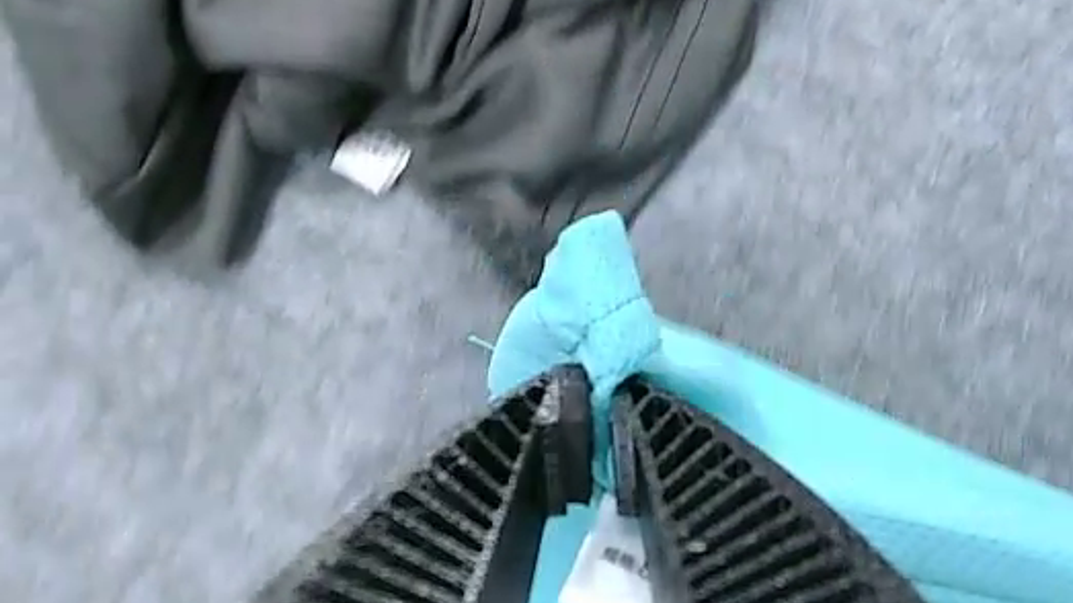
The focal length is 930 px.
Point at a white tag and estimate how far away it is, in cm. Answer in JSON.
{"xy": [372, 161], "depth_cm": 21.4}
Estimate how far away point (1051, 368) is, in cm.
21.6
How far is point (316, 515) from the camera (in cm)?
20.0
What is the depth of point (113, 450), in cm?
20.0
